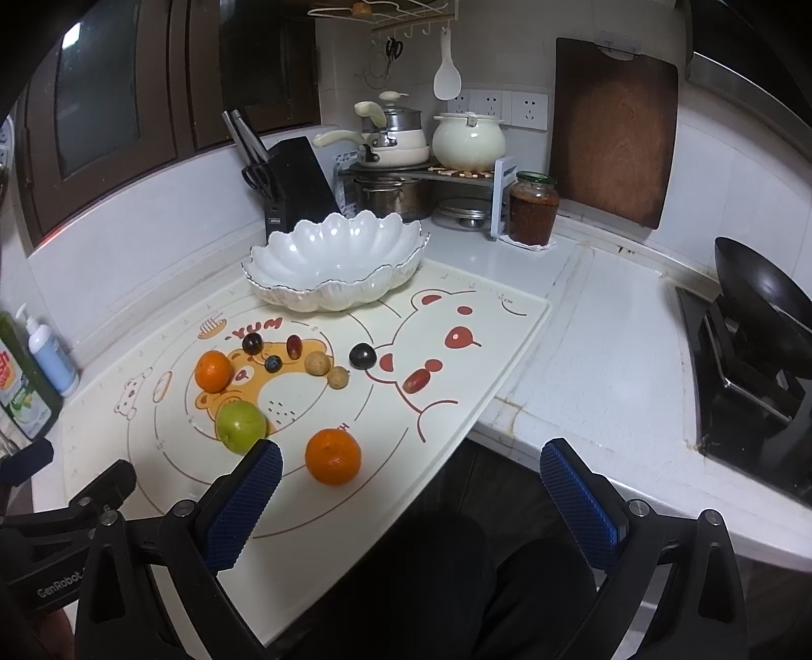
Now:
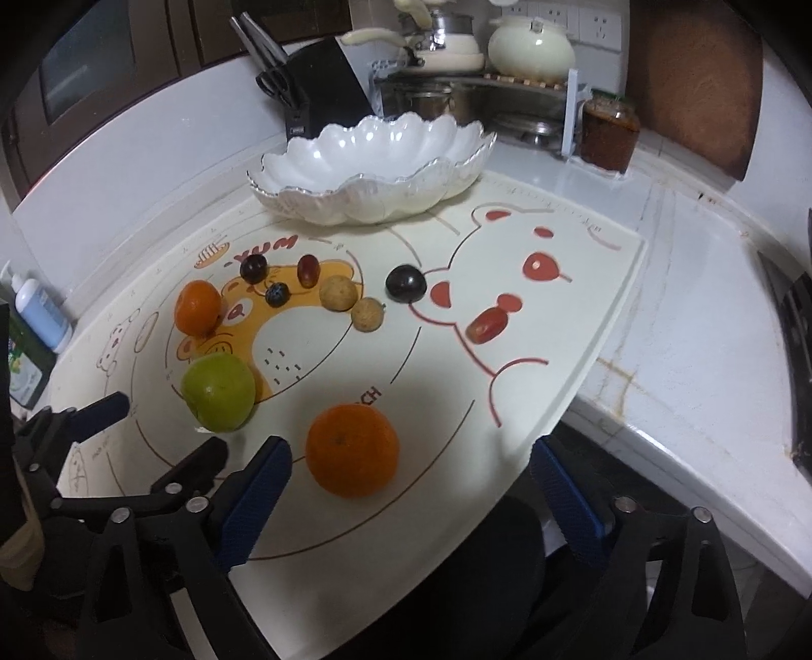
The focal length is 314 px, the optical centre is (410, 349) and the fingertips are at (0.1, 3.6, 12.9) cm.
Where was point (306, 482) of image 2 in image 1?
[304, 475]
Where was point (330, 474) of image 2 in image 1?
[320, 468]
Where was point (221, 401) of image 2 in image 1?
[246, 432]
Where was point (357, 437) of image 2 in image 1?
[336, 445]
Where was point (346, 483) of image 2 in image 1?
[330, 474]
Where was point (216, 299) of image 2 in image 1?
[228, 365]
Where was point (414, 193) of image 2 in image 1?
[368, 290]
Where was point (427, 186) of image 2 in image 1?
[377, 284]
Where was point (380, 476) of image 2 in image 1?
[351, 471]
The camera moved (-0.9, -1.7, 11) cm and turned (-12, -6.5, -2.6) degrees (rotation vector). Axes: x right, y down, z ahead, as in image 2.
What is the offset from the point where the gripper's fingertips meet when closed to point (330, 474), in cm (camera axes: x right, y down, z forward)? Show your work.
Same point in image 1: (320, 468)
Lens distortion: small
With the camera's turn undone = (320, 468) rotated by (12, 6.5, 2.6) degrees = (358, 392)
Disparity in y = 392 - 474 = -82 px
Pixels from centre = 392 - 349 = 43 px
Depth = (focal length × move down - pixels from centre × move ahead) / disparity = (314 × (-1.7) - 43 × 11) / (-82) = (-533.8 - 473) / (-82) = -1006.8 / (-82) = 12.3 cm
Right of the camera ≈ -3.4 cm
Down from the camera ≈ 5.3 cm
From the fingertips = (right, down, depth) - fingertips = (-3.4, 5.3, 12.3) - (0.1, 3.6, 12.9) = (-3.5, 1.7, -0.6) cm
Between the fingers? maybe
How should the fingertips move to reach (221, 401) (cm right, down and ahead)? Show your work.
Same point in image 1: (246, 432)
Lens distortion: large, but it has little effect on this depth
With the camera's turn undone = (246, 432) rotated by (12, 6.5, 2.6) degrees = (291, 356)
Disparity in x = 291 - 221 = 70 px
Pixels from centre = 291 - 410 = -119 px
Depth = (focal length × move right - pixels from centre × move ahead) / disparity = (314 × (-0.9) - (-119) × 11) / 70 = (-282.6 - (-1309)) / 70 = 1026.4 / 70 = 14.7 cm
Right of the camera ≈ -10.3 cm
Down from the camera ≈ 2.8 cm
From the fingertips = (right, down, depth) - fingertips = (-10.3, 2.8, 14.7) - (0.1, 3.6, 12.9) = (-10.4, -0.8, 1.8) cm
Between the fingers? no
